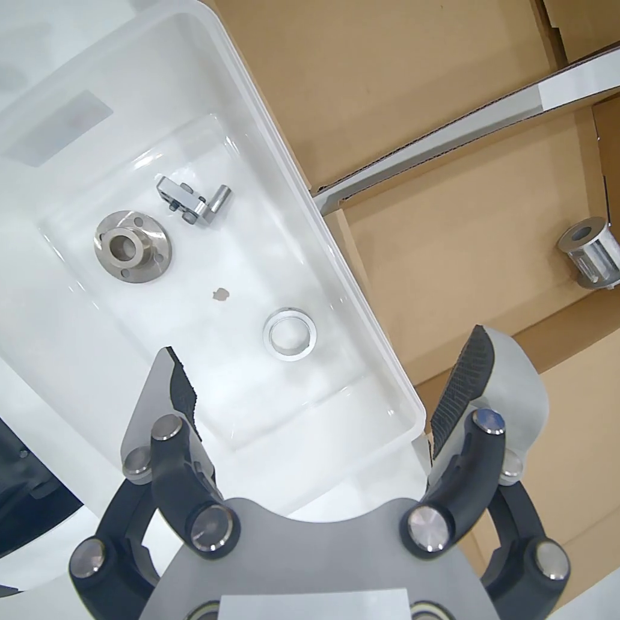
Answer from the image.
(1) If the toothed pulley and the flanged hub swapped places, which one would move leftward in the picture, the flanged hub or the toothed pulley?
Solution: The toothed pulley
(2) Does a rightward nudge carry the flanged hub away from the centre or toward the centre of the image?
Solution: Toward the centre
